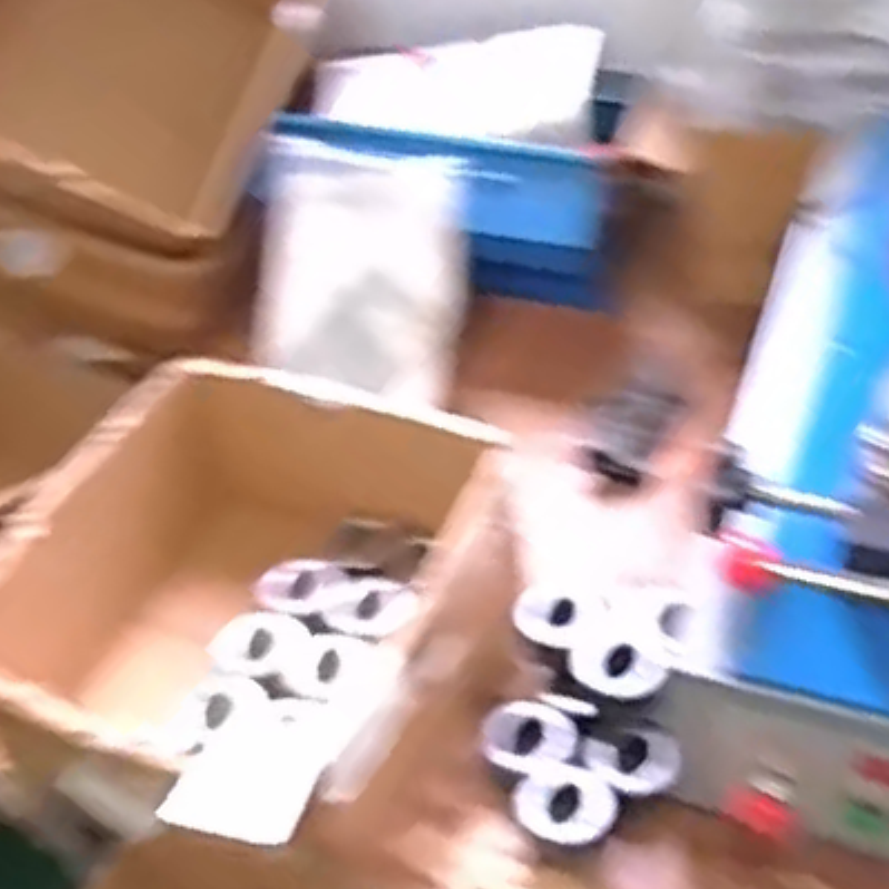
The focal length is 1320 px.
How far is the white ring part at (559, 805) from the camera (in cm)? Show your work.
Edges: (511, 804), (620, 804)
True size ≈ 7.9 cm
Size in the image = 620 − 511 = 109 px
Distance from the camera = focal length × true size ÷ size in the image = 1320 × 7.9 ÷ 109 = 95.7 cm
